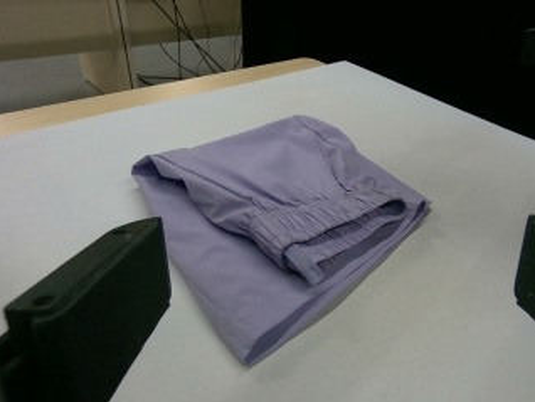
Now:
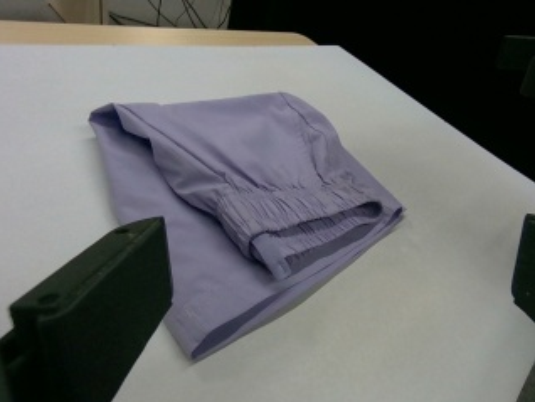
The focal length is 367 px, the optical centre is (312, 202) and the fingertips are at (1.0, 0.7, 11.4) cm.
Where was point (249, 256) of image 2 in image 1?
[284, 267]
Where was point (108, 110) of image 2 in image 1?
[146, 161]
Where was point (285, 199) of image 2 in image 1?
[310, 211]
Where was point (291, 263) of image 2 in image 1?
[324, 268]
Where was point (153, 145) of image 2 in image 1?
[187, 184]
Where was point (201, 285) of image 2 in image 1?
[245, 298]
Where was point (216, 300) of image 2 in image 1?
[260, 310]
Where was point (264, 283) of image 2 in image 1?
[302, 289]
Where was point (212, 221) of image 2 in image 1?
[248, 241]
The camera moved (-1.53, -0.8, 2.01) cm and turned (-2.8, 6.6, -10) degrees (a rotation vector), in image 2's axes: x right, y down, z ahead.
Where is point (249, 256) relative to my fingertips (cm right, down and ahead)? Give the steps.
Same point in image 1: (284, 267)
Lens distortion: small
Corrected for the turn = (284, 267) rotated by (2.8, -6.6, 10) degrees = (232, 240)
Parallax in x = 232 - 249 = -17 px
Pixels from centre = 232 - 312 = -80 px
Depth = (focal length × move right - pixels from centre × move ahead) / parallax = (367 × (-1.53) - (-80) × 2.01) / (-17) = (-561.51 - (-160.8)) / (-17) = -400.71 / (-17) = 23.6 cm
Right of the camera = (x - centre x) × depth / focal length = (249 - 312) × 23.6 / 367 = -4.1 cm
Down from the camera = (y - centre y) × depth / focal length = (256 - 202) × 23.6 / 367 = 3.5 cm
From the fingertips = (right, down, depth) - fingertips = (-4.1, 3.5, 23.6) - (1.0, 0.7, 11.4) = (-5.1, 2.8, 12.2) cm
Between the fingers? no
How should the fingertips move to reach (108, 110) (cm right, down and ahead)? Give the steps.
Same point in image 1: (146, 161)
Lens distortion: small
Corrected for the turn = (146, 161) rotated by (2.8, -6.6, 10) degrees = (103, 106)
Parallax in x = 103 - 108 = -5 px, too small to triangulate
Estimated depth ≈ 27.9 cm
Right of the camera ≈ -15.7 cm
Down from the camera ≈ -7.1 cm
From the fingertips = (right, down, depth) - fingertips = (-15.7, -7.1, 27.9) - (1.0, 0.7, 11.4) = (-16.7, -7.8, 16.5) cm
Between the fingers? no
